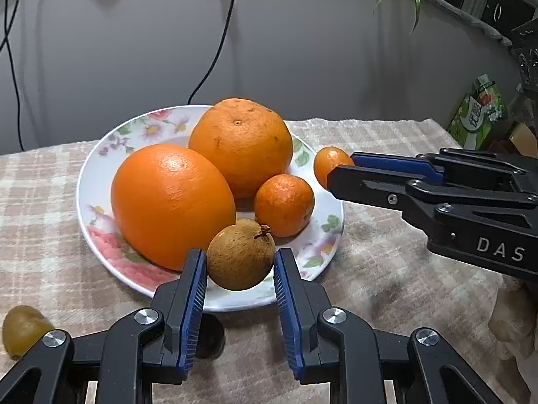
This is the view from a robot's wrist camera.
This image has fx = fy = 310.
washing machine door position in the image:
No washing machine door in this image.
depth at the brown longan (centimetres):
11.1
